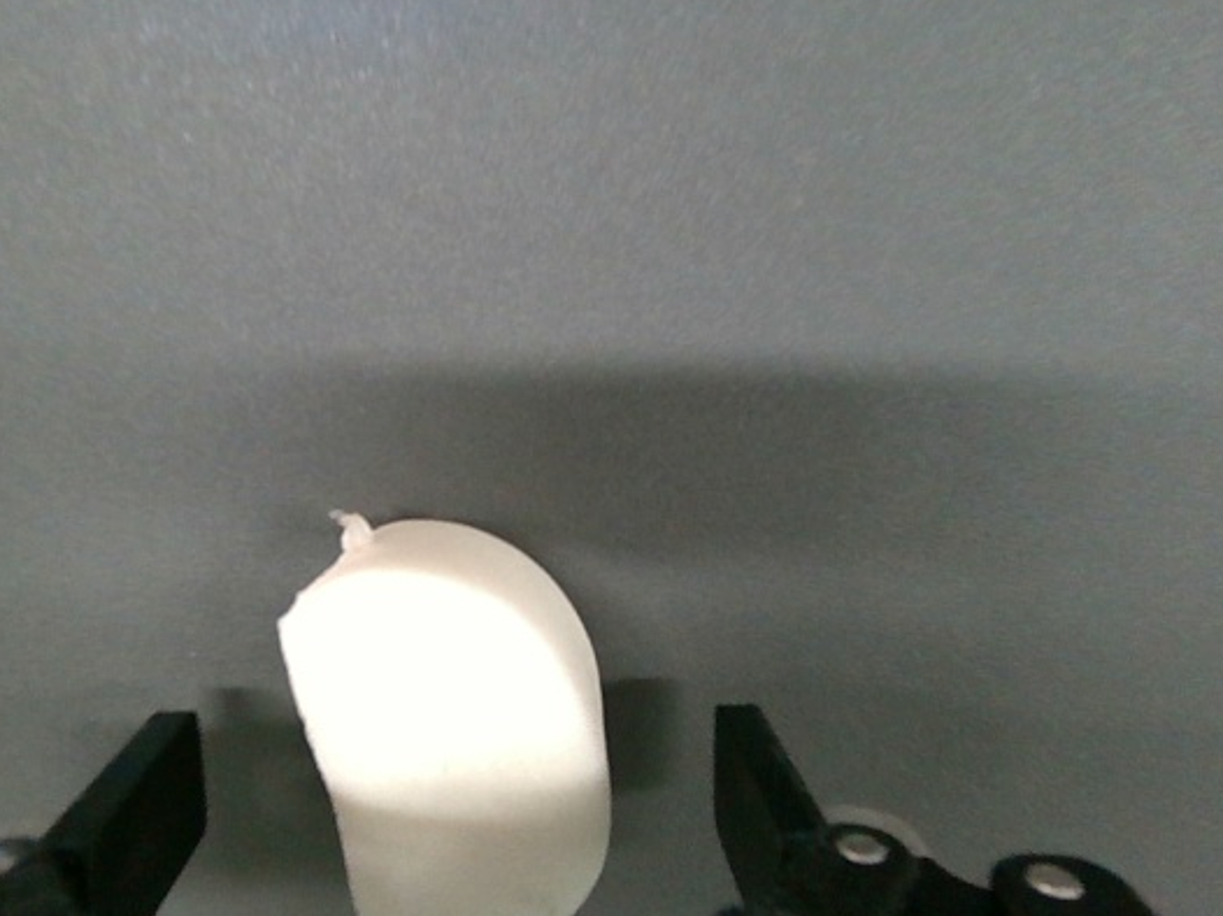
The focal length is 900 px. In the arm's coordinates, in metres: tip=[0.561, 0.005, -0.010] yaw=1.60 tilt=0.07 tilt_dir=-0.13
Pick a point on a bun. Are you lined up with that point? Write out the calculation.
Bun: at (454, 733)
Going straight down, the gripper lands at: (462, 769)
Error right in the image ≈ 0.002 m
Error up in the image ≈ 0.025 m
Image right, in the arm's axes = (cos(yaw), sin(yaw)) = (cos(1.60), sin(1.60)) = (-0.029, 1.000)
Image up, in the arm's axes = (-sin(yaw), cos(yaw)) = (-1.000, -0.029)
Move = error right × image right + error up × image up = 0.002 × (-0.029, 1.000) + 0.025 × (-1.000, -0.029) = (-0.025, 0.001) m
New position = tip + move = (0.561, 0.005) + (-0.025, 0.001) = (0.536, 0.006) m
Distance to move = √((-0.025)² + 0.001²) = 0.025 m
Lined up (within 0.02 m)? 0.025 ≥ 0.02, so no
